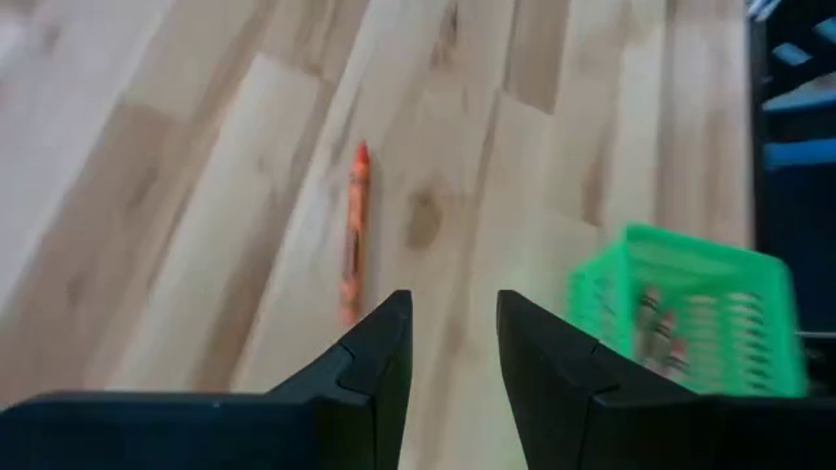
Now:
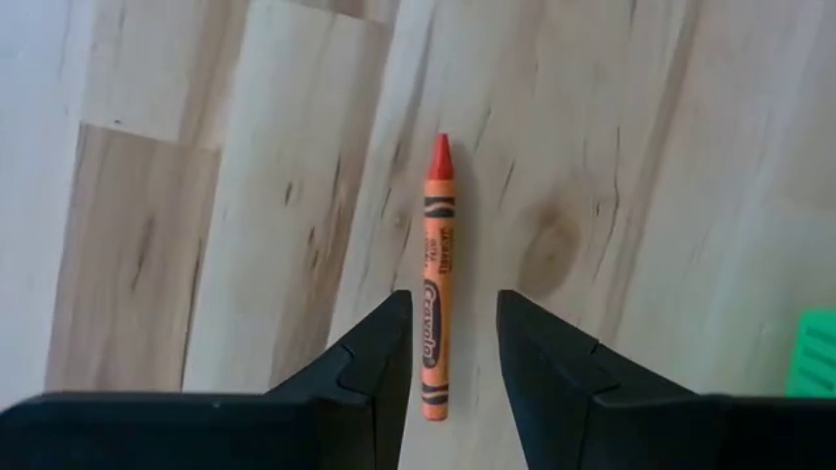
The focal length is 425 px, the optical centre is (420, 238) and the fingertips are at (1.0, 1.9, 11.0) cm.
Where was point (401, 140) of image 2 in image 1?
[337, 147]
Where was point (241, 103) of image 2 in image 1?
[238, 108]
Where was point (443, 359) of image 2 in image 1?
[359, 277]
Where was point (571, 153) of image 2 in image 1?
[436, 166]
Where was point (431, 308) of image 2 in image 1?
[353, 242]
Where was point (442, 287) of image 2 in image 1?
[360, 231]
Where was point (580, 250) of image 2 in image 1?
[443, 222]
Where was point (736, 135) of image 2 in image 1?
[523, 172]
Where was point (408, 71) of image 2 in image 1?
[344, 108]
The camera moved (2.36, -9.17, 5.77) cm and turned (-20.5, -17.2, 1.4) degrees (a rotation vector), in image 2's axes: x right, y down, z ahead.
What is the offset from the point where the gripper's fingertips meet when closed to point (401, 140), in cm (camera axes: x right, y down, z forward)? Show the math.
Same point in image 1: (337, 147)
Lens distortion: small
Corrected for the turn = (337, 147) rotated by (20.5, 17.2, -1.4) degrees = (460, -31)
Shift in y = -31 − 140 = -171 px
Pixels from centre = -31 − 238 = -269 px
Depth = (focal length × move down − pixels from centre × move ahead) / shift = (425 × (-9.17) − (-269) × 5.77) / (-171) = (-3897.25 − (-1552.13)) / (-171) = -2345.12 / (-171) = 13.7 cm
Right of the camera = (x − centre x) × depth / focal length = (401 − 420) × 13.7 / 425 = -0.6 cm
Down from the camera = (y − centre y) × depth / focal length = (140 − 238) × 13.7 / 425 = -3.2 cm
From the fingertips = (right, down, depth) − fingertips = (-0.6, -3.2, 13.7) − (1.0, 1.9, 11.0) = (-1.6, -5.1, 2.7) cm
Is that point where the fingertips would close? no
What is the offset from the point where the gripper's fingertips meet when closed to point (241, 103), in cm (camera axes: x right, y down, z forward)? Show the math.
Same point in image 1: (238, 108)
Lens distortion: small
Corrected for the turn = (238, 108) rotated by (20.5, 17.2, -1.4) degrees = (351, -63)
Shift in y = -63 − 103 = -166 px
Pixels from centre = -63 − 238 = -301 px
Depth = (focal length × move down − pixels from centre × move ahead) / shift = (425 × (-9.17) − (-301) × 5.77) / (-166) = (-3897.25 − (-1736.77)) / (-166) = -2160.48 / (-166) = 13.0 cm
Right of the camera = (x − centre x) × depth / focal length = (241 − 420) × 13.0 / 425 = -5.5 cm
Down from the camera = (y − centre y) × depth / focal length = (103 − 238) × 13.0 / 425 = -4.1 cm
From the fingertips = (right, down, depth) − fingertips = (-5.5, -4.1, 13.0) − (1.0, 1.9, 11.0) = (-6.5, -6.0, 2.0) cm
Is that point where the fingertips would close? no
